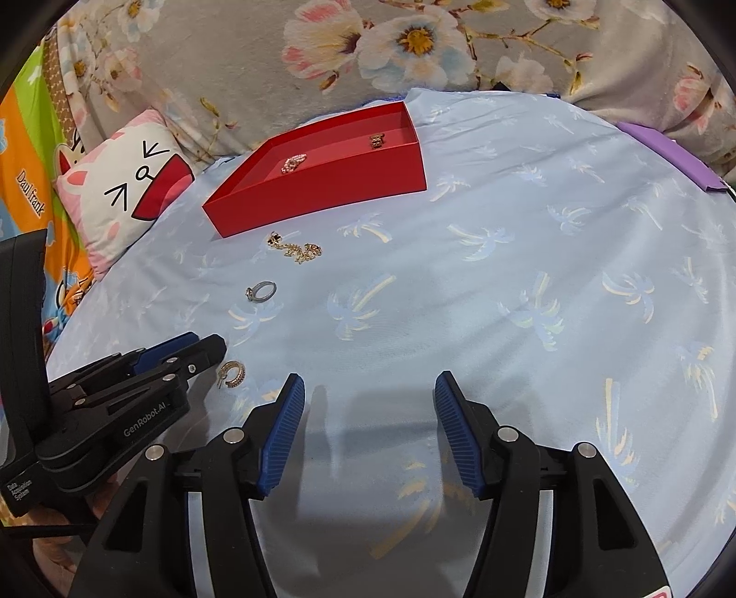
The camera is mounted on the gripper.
Out of the point at (403, 115) and the point at (485, 360), closest to the camera is the point at (485, 360).
Comparing the point at (257, 255) and the point at (426, 392), the smaller distance from the camera belongs to the point at (426, 392).
From the look of it, the point at (437, 353) is 13.8 centimetres from the camera.
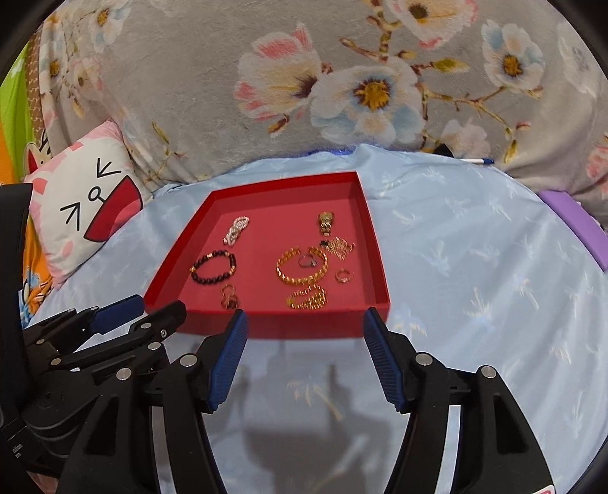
Out of the point at (319, 129) and the point at (210, 209), closest to the camera is the point at (210, 209).
Comparing the point at (326, 296) and the point at (412, 355), the smaller distance from the camera belongs to the point at (412, 355).
From the look of it, the point at (128, 282) is 30.3 centimetres from the camera.
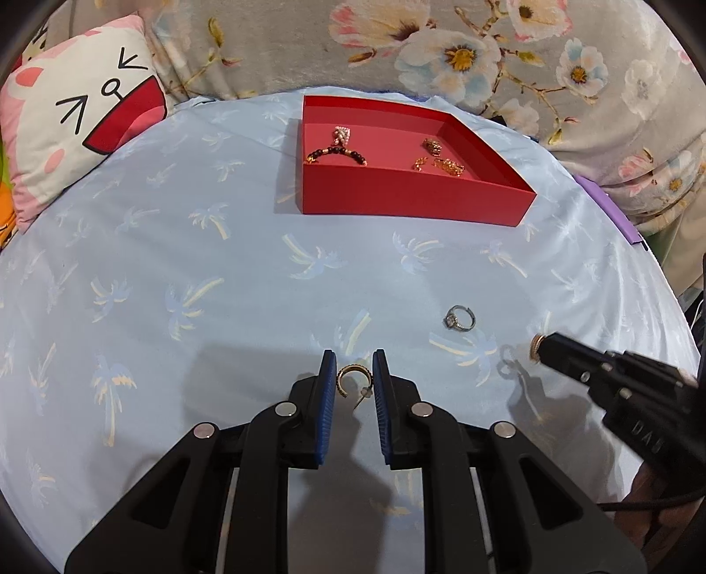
Out of the point at (448, 152) and the point at (171, 433), closest to the camera is the point at (171, 433).
Comparing the point at (496, 215) and the point at (392, 91), the smaller distance from the camera belongs to the point at (496, 215).
From the look of it, the point at (581, 320) is 19.3 centimetres from the camera.
